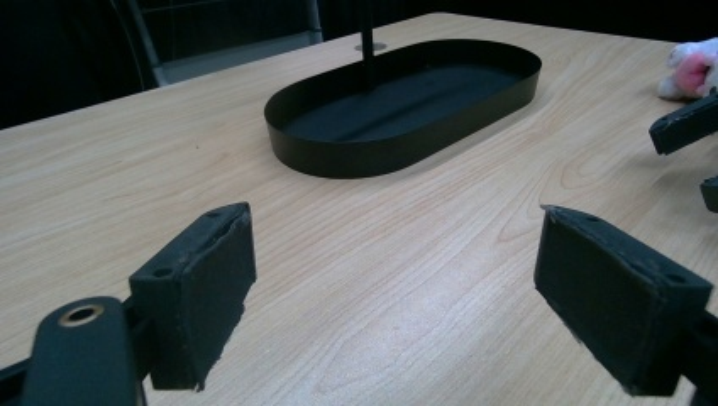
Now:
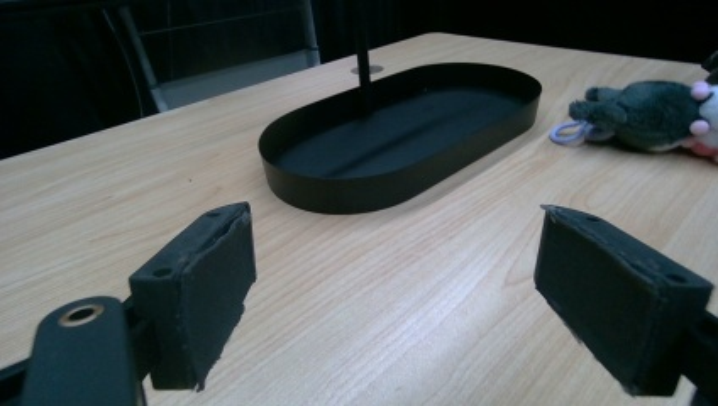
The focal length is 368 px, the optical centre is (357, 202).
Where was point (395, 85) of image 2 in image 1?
[398, 60]
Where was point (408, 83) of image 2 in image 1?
[411, 59]
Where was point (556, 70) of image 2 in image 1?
[558, 49]
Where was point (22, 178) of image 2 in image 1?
[34, 144]
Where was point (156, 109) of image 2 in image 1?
[158, 85]
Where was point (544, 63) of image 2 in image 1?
[546, 42]
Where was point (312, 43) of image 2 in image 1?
[315, 24]
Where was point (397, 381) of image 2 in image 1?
[394, 321]
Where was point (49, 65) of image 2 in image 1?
[51, 40]
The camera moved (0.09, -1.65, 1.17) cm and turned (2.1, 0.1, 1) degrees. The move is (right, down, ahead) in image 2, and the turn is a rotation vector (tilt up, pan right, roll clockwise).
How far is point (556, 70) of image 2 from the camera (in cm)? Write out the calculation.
In image 1: (558, 49)
Lens distortion: small
Without the rotation = (558, 49) rotated by (-2.1, -0.1, -1) degrees = (552, 61)
Shift in y = 61 - 70 = -9 px, too small to triangulate
Depth by eye ≈ 48.4 cm
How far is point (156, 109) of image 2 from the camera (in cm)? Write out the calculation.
In image 1: (158, 85)
Lens distortion: small
Without the rotation = (158, 85) rotated by (-2.1, -0.1, -1) degrees = (157, 103)
Shift in y = 103 - 109 = -6 px, too small to triangulate
Depth by eye ≈ 163.1 cm
